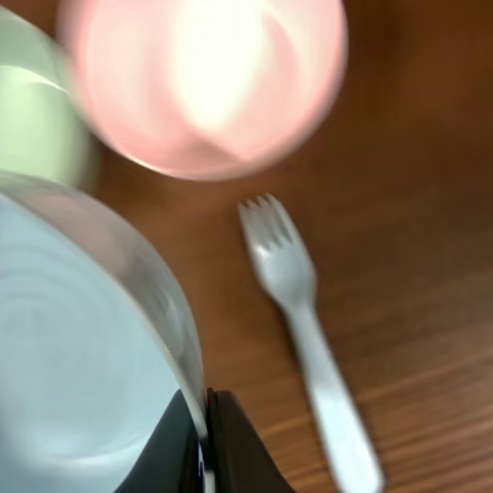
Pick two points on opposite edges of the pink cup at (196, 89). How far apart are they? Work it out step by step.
Physical span: about 13.7 cm
Edge pixels: (78, 89), (337, 89)
Apparent span = 337 - 78 = 259 px
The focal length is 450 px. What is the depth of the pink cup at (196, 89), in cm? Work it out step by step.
Depth = focal length * physical span / apparent span = 450 * 13.7 / 259 = 23.8 cm
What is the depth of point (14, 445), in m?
0.131
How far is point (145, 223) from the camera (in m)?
0.252
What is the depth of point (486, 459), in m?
0.221
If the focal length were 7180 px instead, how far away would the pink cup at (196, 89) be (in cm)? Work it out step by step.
Depth = focal length * physical span / apparent span = 7180 * 13.7 / 259 = 379.8 cm
